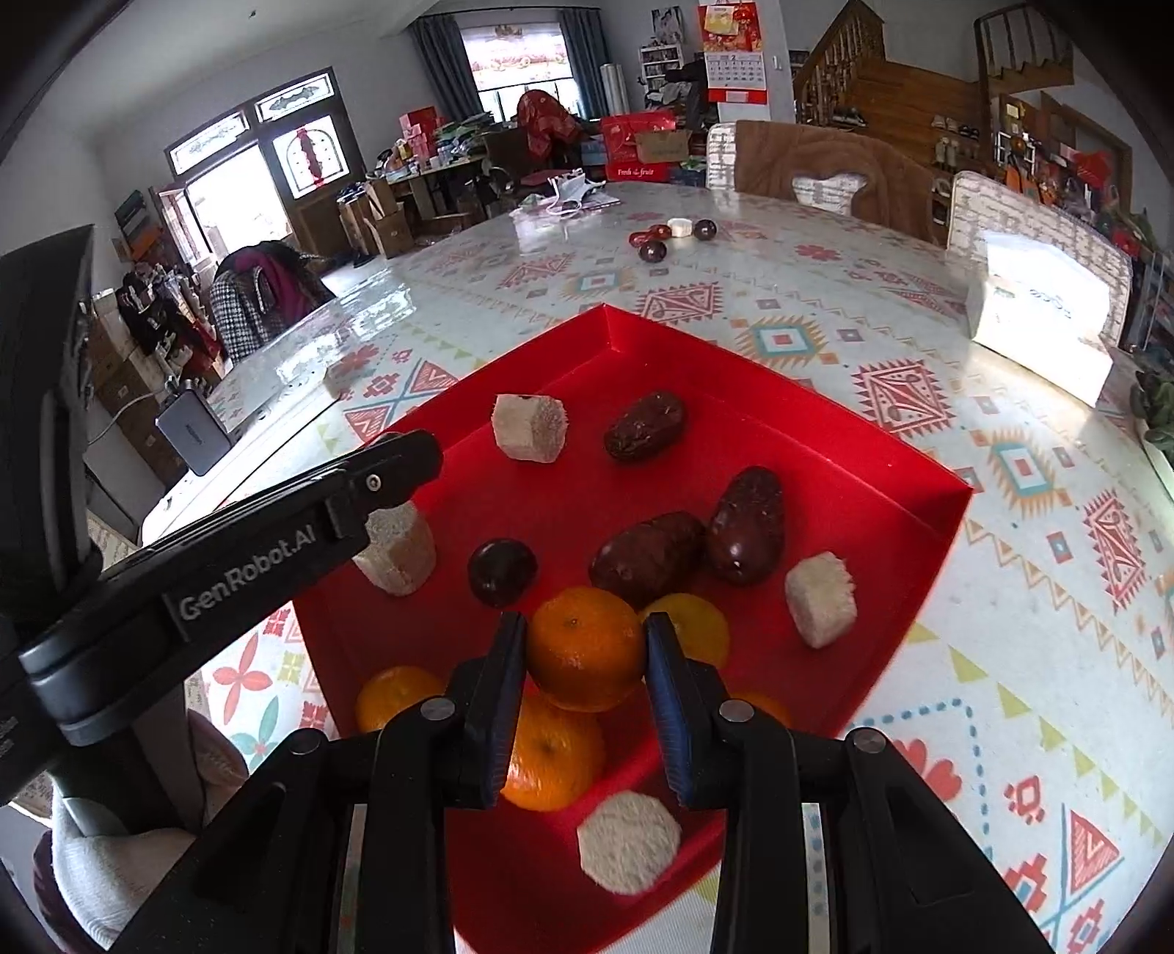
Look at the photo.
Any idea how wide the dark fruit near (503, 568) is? 1.0 in
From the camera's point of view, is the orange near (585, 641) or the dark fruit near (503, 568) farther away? the dark fruit
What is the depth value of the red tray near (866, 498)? 7.0 in
